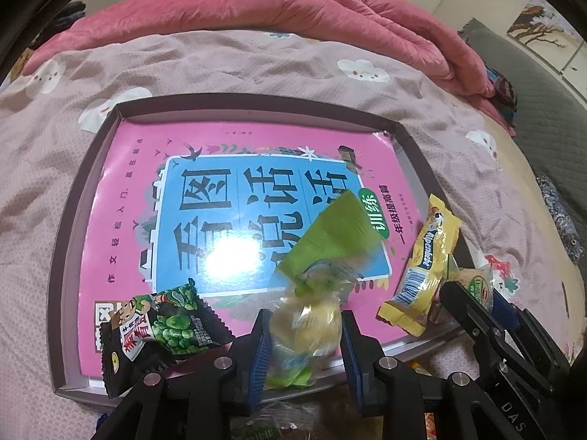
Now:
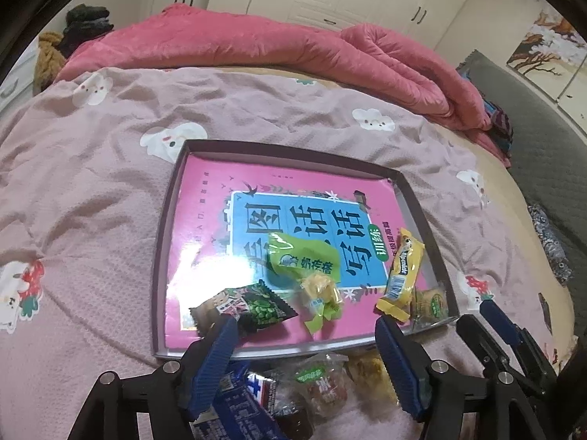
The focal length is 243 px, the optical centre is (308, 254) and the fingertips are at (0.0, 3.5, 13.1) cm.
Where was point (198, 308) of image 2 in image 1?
[107, 325]
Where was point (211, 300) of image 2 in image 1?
[118, 314]
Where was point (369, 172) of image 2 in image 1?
[359, 123]
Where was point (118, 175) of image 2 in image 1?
[44, 161]
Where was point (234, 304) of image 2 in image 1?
[136, 324]
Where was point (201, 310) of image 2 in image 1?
[106, 330]
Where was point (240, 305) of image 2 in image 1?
[140, 328]
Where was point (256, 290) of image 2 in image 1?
[177, 297]
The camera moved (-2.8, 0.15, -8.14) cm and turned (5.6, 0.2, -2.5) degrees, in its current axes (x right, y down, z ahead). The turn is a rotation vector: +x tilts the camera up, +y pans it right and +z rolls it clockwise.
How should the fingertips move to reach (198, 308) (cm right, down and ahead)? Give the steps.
In image 1: (107, 325)
Lens distortion: too large to triangulate
Depth by eye ~ 17.4 cm
Right of the camera ~ -8.7 cm
Down from the camera ~ 4.3 cm
Offset = (right, down, depth) - fingertips = (-8.7, 4.3, 17.4) - (0.0, 3.5, 13.1) = (-8.7, 0.8, 4.3) cm
Between the fingers? no
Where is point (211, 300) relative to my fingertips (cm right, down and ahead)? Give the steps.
In image 1: (118, 314)
Lens distortion: too large to triangulate
Depth by eye ~ 17.2 cm
Right of the camera ~ -7.4 cm
Down from the camera ~ 3.5 cm
Offset = (right, down, depth) - fingertips = (-7.4, 3.5, 17.2) - (0.0, 3.5, 13.1) = (-7.4, 0.0, 4.1) cm
Between the fingers? no
